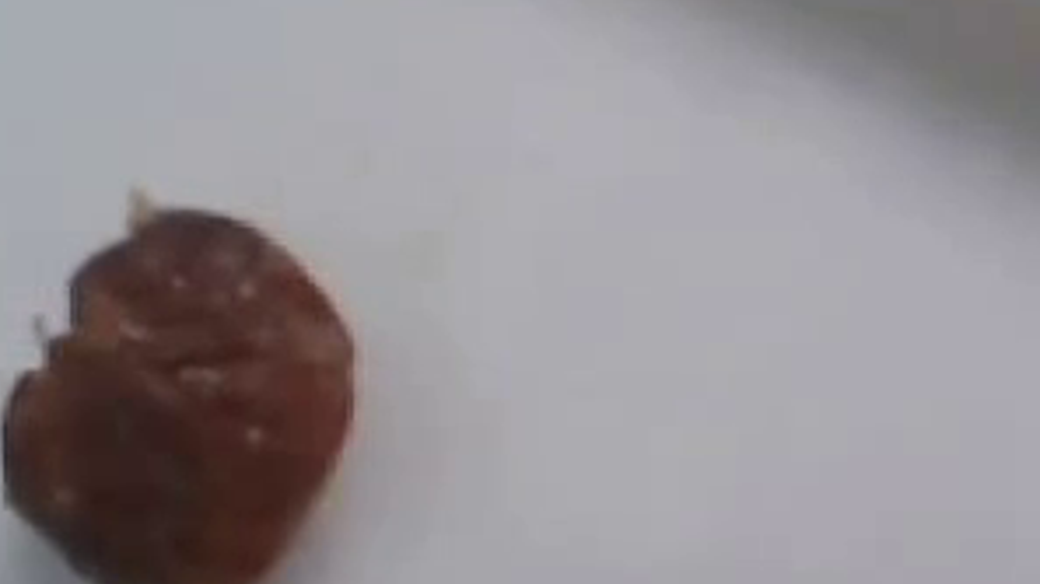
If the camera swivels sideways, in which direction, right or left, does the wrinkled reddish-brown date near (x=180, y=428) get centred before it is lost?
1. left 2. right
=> 1
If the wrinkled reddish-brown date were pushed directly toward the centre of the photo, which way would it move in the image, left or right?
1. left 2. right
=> 2
